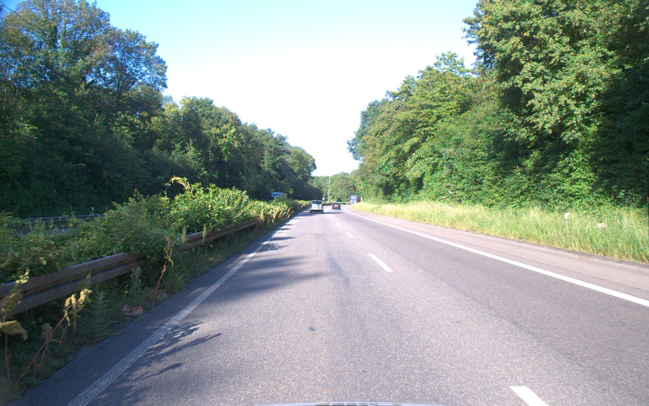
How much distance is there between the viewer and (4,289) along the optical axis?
15.7 ft

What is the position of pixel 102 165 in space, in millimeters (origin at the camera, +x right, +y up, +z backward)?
(-20545, 2968, -49410)

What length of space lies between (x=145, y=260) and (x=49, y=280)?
333 centimetres

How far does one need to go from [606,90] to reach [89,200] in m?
40.4

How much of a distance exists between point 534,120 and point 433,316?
24228 mm

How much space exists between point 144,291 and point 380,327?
3.34 m

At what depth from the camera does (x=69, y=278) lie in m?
6.24

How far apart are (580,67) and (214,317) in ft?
71.3

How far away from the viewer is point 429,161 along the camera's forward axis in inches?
2174

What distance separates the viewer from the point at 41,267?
5.45 metres

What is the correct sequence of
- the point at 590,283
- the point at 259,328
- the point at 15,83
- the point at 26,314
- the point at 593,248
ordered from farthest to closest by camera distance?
the point at 15,83 → the point at 593,248 → the point at 590,283 → the point at 259,328 → the point at 26,314

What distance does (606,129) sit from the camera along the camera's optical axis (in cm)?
2363

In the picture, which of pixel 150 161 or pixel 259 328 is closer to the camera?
pixel 259 328

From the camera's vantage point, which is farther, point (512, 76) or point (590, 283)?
point (512, 76)

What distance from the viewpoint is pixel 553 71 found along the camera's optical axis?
84.2ft

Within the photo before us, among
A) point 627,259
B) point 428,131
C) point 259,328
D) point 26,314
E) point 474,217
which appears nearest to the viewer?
point 26,314

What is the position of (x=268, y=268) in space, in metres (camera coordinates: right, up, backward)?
(-1.41, -1.51, -12.67)

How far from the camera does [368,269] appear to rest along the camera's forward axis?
41.5ft

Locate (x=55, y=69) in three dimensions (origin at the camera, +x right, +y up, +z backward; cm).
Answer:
(-2392, 1082, -4756)

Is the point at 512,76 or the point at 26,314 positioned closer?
the point at 26,314

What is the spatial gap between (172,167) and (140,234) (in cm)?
7095

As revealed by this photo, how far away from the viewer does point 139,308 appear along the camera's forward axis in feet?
24.6

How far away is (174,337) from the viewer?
243 inches
